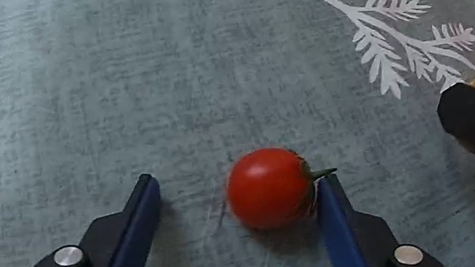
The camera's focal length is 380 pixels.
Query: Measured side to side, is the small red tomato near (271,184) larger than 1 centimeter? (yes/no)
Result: yes
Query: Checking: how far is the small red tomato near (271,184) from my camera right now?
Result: 10.9 centimeters
